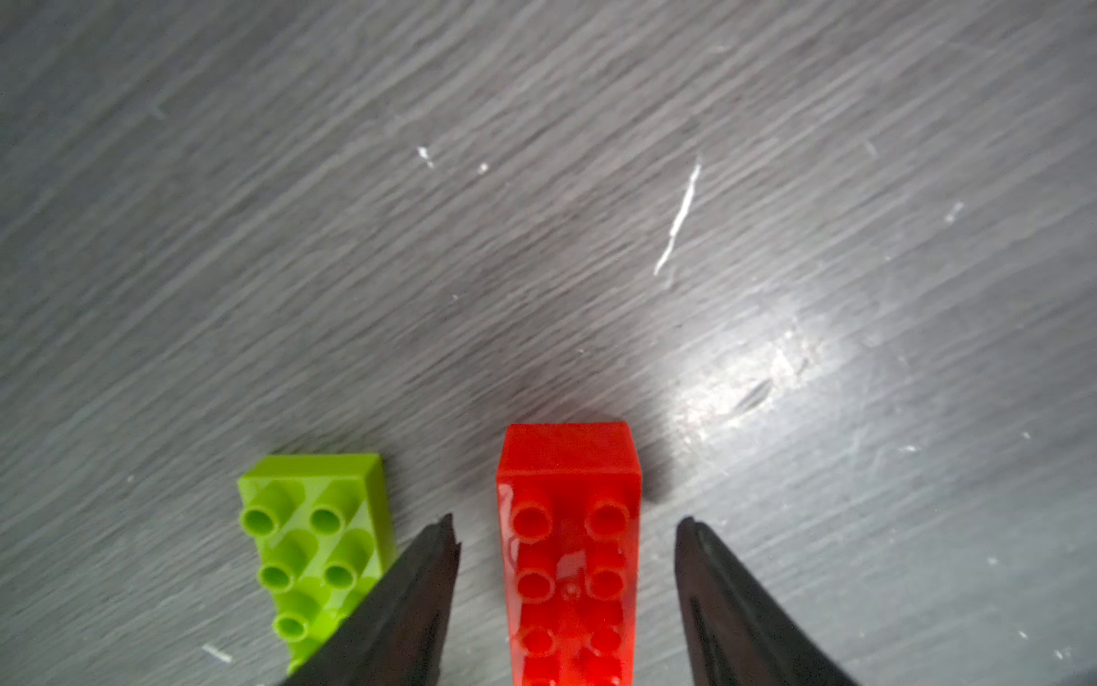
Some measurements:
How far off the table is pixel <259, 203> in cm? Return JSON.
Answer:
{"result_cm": 0.0}
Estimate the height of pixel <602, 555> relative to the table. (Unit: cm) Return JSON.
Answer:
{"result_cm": 2.1}
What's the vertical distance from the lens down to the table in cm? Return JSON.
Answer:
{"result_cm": 8.7}
